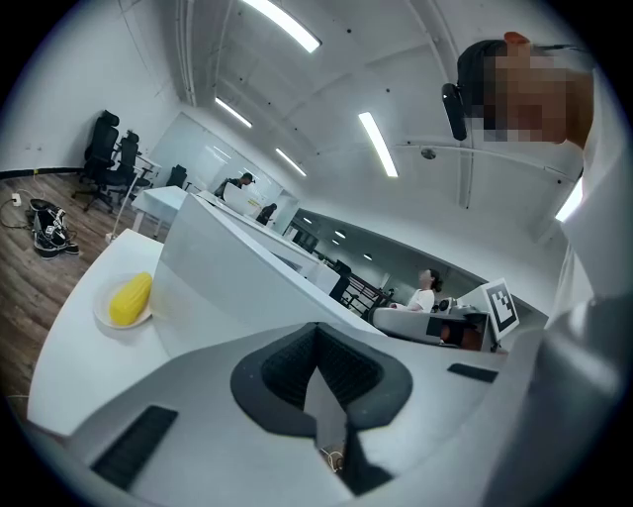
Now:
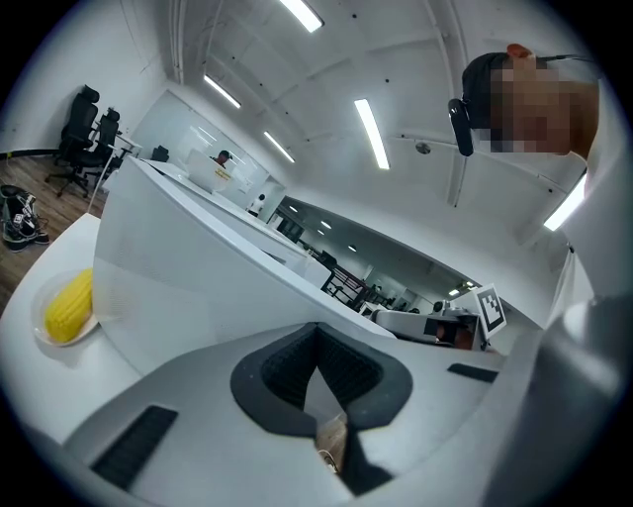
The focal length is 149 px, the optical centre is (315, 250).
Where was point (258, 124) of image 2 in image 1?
[270, 141]
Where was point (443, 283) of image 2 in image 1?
[461, 288]
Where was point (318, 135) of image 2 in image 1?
[327, 148]
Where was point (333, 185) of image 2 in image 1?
[345, 196]
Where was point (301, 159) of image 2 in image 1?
[312, 173]
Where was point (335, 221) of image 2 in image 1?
[349, 230]
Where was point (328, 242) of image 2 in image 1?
[343, 251]
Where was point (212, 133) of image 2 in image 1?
[226, 151]
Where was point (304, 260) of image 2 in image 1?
[316, 267]
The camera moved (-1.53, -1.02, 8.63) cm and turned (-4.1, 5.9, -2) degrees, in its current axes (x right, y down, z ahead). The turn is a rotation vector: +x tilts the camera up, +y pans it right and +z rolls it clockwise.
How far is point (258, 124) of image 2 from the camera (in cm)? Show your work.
In image 1: (270, 141)
Lens distortion: too large to triangulate
Estimated depth ~ 401.5 cm
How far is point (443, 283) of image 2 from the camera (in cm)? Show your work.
In image 1: (461, 288)
Lens distortion: too large to triangulate
Estimated depth ~ 406.2 cm
